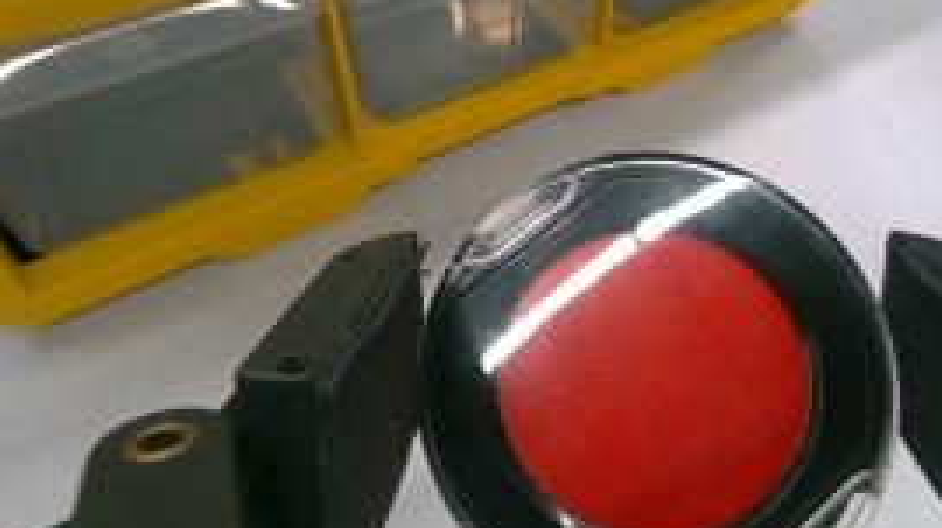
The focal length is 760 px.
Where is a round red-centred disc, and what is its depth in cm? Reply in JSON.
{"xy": [656, 393], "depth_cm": 8.3}
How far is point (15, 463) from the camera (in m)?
0.241
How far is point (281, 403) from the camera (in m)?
0.065
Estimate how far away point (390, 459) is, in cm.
8.3
